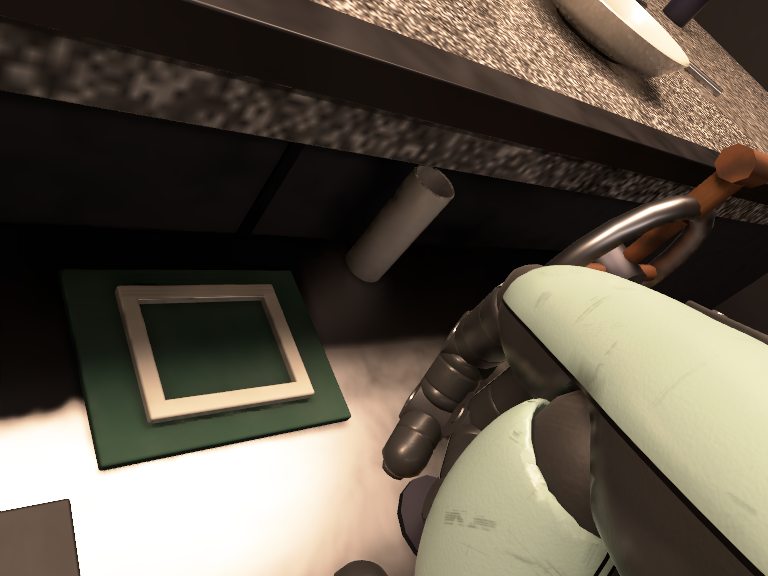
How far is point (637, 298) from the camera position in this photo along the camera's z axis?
98 millimetres

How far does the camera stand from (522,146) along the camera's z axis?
48.4 cm

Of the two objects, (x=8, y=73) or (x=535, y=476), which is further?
(x=8, y=73)

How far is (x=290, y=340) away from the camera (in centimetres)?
45.5

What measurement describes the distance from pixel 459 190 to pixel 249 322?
305mm

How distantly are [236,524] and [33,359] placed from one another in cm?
15.7

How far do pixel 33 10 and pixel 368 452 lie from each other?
34.3 centimetres

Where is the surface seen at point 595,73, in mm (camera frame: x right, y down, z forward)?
(226, -229, 641)

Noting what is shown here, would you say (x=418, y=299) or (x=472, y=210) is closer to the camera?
(x=418, y=299)

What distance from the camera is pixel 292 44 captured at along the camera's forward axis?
0.945 ft

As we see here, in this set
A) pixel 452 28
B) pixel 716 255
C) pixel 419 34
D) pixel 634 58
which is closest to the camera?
pixel 419 34

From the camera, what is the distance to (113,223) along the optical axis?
48.2cm

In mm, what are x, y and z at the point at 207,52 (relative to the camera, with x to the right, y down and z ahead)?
(-80, -107, 273)

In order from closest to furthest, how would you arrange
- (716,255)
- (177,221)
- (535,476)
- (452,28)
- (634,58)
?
(535,476) < (452,28) < (177,221) < (634,58) < (716,255)

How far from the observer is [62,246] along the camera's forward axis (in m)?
0.415

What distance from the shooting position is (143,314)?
40.8 centimetres

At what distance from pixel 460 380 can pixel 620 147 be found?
1.327ft

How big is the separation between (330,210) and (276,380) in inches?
8.32

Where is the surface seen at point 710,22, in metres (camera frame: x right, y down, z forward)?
(1.401, -1.139, 2.572)

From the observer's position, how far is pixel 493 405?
0.164 metres

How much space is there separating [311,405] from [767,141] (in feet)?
3.463

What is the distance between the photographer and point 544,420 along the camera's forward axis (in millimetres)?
89

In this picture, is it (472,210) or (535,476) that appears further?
(472,210)
